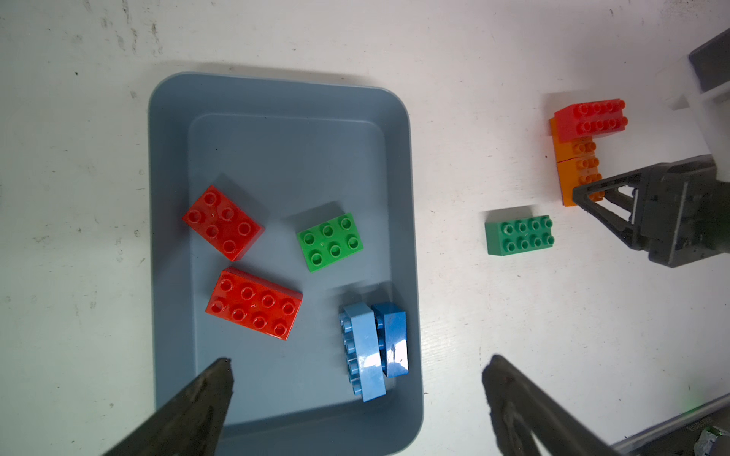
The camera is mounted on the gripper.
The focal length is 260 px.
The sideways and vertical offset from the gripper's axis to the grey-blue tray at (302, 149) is 5 cm left and 4 cm up.
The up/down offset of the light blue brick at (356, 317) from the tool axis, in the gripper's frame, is 6 cm down.
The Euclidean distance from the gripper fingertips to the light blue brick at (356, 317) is 11 cm.
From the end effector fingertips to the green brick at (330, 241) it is 12 cm.
